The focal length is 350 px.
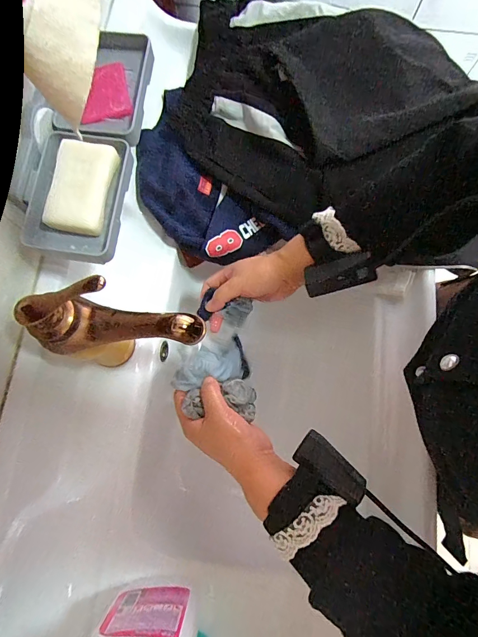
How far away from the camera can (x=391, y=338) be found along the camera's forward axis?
489 mm

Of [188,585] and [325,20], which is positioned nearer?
[188,585]

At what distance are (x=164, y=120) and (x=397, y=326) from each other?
0.455 m

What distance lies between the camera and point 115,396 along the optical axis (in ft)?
1.567

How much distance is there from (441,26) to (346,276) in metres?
0.665

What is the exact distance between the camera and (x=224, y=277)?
18.25 inches

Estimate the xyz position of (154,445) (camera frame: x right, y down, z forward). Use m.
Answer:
(-0.119, 0.178, 0.490)

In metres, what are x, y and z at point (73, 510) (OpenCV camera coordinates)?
(-0.198, 0.229, 0.417)

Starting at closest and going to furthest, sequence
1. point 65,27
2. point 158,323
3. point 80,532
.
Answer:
point 65,27
point 158,323
point 80,532

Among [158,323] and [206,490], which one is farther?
[206,490]

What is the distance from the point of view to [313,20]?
1.681 feet

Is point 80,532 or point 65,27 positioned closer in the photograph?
point 65,27

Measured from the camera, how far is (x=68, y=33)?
0.504 feet

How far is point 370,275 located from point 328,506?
0.722 feet

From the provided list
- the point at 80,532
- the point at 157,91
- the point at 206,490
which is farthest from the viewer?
the point at 157,91

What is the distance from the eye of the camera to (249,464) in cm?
33.8

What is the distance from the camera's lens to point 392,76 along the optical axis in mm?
492

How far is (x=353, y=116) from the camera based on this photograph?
0.476 m

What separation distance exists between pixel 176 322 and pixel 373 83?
0.439m

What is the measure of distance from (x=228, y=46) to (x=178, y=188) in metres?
0.231

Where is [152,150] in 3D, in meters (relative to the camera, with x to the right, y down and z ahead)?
(-0.127, -0.246, 0.510)

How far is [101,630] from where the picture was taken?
1.098ft

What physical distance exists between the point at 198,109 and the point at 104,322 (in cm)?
37.5
